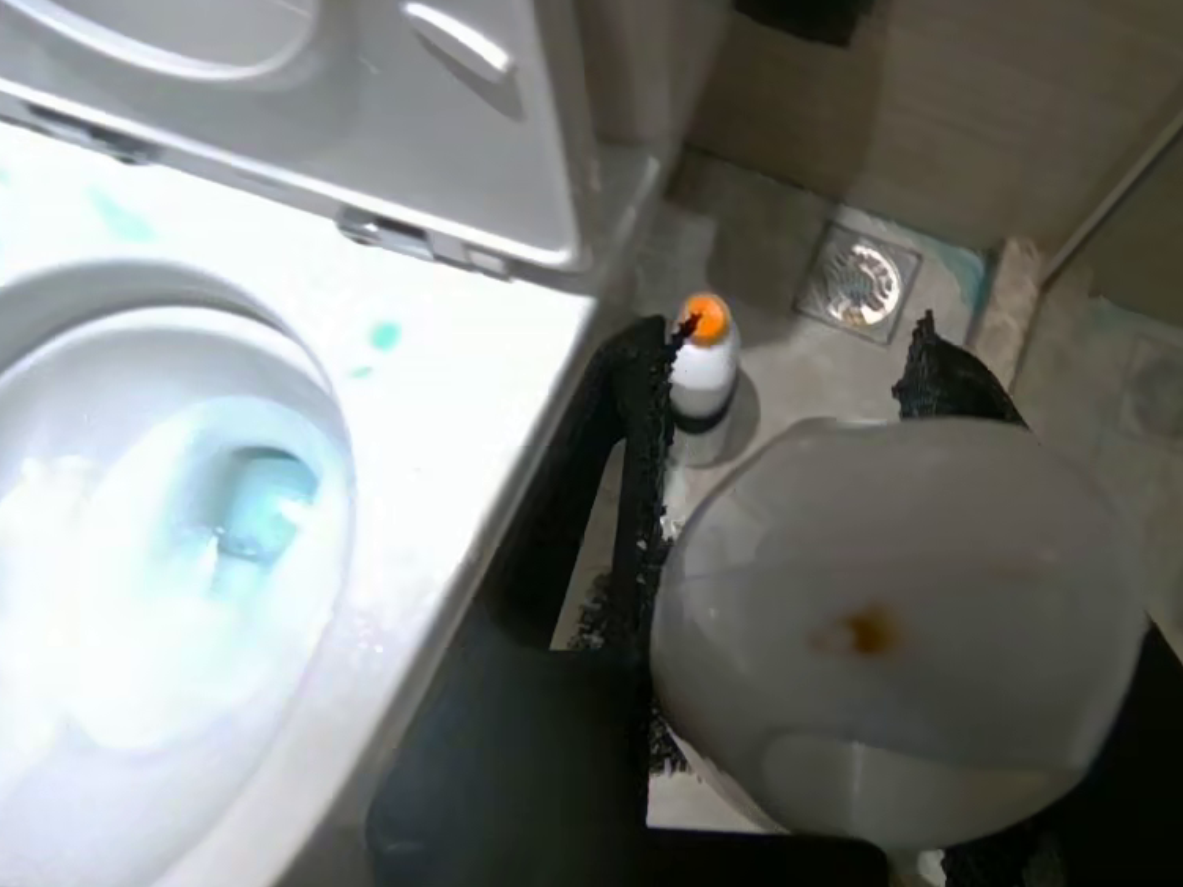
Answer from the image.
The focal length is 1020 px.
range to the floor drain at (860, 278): 100 centimeters
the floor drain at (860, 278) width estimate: 10 centimeters
